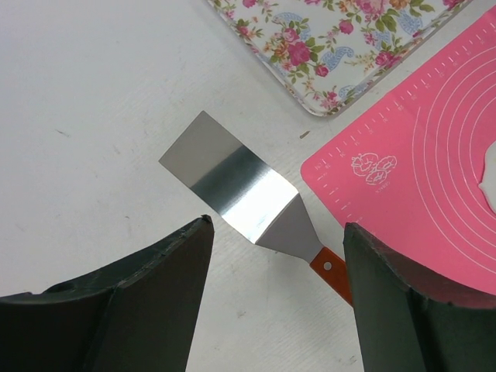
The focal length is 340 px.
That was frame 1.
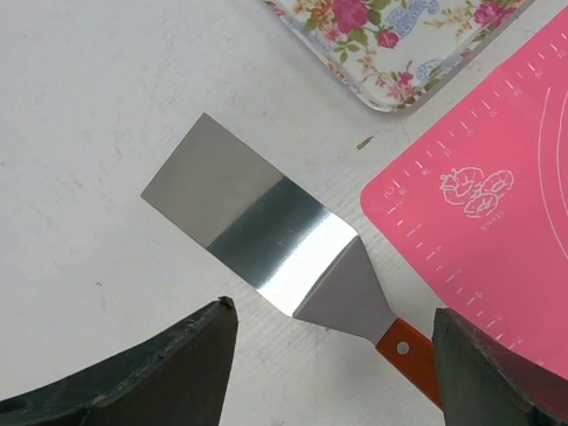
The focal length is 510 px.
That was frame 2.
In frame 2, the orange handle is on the right.
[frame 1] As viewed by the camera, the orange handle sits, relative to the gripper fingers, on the right.
